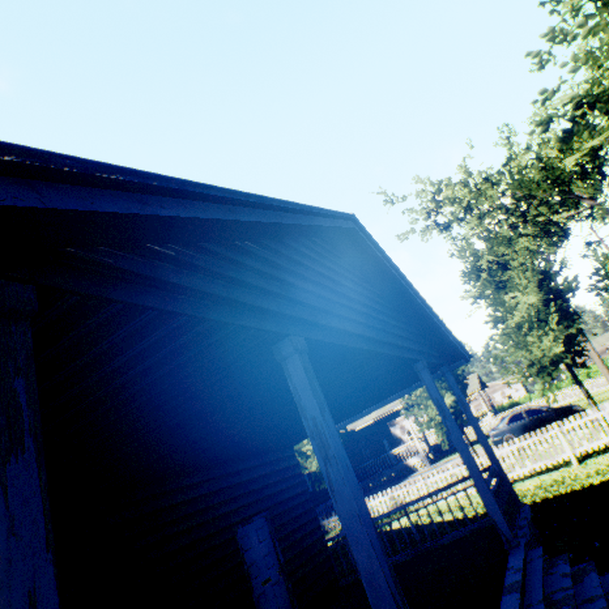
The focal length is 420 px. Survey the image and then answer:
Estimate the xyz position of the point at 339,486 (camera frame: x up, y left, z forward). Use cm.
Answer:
(-148, -30, 356)

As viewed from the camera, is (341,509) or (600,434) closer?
(341,509)

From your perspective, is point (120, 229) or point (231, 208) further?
point (231, 208)

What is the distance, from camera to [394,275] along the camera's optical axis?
307 inches

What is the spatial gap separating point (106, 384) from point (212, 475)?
22.2ft

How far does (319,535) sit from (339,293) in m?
8.12

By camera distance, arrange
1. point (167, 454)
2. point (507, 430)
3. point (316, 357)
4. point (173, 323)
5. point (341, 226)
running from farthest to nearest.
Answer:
point (507, 430) → point (167, 454) → point (341, 226) → point (316, 357) → point (173, 323)

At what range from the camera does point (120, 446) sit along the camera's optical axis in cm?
511

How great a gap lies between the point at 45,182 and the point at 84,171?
0.15 meters

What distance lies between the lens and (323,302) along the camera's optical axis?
5252 millimetres

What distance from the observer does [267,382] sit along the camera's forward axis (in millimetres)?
5149

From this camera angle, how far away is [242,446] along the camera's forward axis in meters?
8.65

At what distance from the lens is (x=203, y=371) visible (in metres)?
3.97

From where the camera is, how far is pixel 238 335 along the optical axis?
351 centimetres

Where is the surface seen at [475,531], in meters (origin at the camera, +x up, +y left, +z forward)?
(-5.11, -3.91, 9.61)

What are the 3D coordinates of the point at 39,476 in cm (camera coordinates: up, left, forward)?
(-63, 97, 172)

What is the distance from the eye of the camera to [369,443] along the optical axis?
35.0 meters

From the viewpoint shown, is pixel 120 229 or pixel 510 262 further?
pixel 510 262

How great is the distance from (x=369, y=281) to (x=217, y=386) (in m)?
4.29

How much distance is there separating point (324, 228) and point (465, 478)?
769 centimetres

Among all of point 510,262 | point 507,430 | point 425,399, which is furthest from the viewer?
point 507,430

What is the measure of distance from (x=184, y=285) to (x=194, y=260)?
33 centimetres

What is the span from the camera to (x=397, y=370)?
8196 mm
